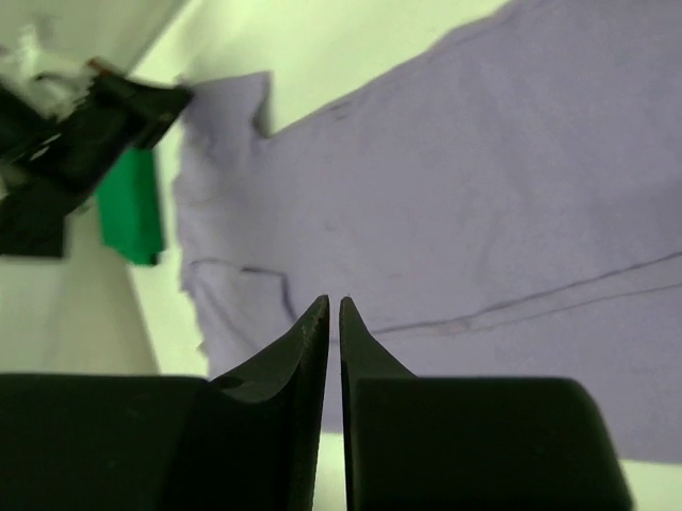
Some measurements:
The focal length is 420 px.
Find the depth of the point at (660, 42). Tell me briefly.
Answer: Relative to the camera, the point at (660, 42) sits at a depth of 24.9 cm.
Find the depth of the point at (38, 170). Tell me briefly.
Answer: Relative to the camera, the point at (38, 170) sits at a depth of 37.9 cm.
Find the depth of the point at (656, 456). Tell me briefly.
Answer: Relative to the camera, the point at (656, 456) sits at a depth of 28.8 cm.
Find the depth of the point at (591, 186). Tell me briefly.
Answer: Relative to the camera, the point at (591, 186) sits at a depth of 28.4 cm.
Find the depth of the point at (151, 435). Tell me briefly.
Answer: Relative to the camera, the point at (151, 435) sits at a depth of 3.1 cm.
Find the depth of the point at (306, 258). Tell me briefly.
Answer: Relative to the camera, the point at (306, 258) sits at a depth of 46.5 cm.
